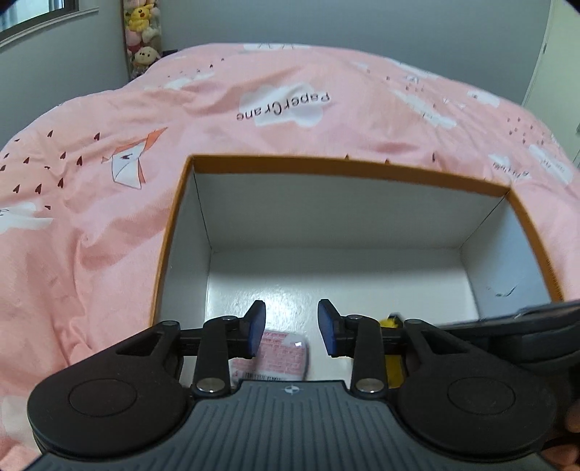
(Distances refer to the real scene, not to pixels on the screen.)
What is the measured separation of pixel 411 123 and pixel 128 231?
480mm

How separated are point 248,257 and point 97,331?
0.503 feet

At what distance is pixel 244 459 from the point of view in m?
0.038

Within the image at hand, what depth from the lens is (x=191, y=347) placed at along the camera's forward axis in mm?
89

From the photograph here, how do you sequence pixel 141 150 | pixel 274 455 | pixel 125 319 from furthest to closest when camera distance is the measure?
pixel 141 150, pixel 125 319, pixel 274 455

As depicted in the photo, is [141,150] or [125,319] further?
[141,150]

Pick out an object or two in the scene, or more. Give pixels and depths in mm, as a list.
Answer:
- open box (174, 225): 134 mm
- pink bedspread (109, 217): 243 mm
- pink packet (286, 355): 191 mm

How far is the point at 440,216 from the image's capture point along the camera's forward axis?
0.763ft

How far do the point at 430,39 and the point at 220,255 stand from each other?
209.2cm

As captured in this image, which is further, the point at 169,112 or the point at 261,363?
the point at 169,112

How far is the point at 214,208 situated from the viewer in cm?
20.6

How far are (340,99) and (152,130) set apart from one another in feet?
1.033

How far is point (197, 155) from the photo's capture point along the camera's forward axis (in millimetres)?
164

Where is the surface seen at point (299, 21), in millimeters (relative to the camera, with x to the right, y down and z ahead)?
(54, -1444, 1337)

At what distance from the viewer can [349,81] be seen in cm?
43.4

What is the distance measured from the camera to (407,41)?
1367 mm

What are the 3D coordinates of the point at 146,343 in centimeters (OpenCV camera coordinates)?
(-4.9, 3.5, 7.8)

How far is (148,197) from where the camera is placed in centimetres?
26.5
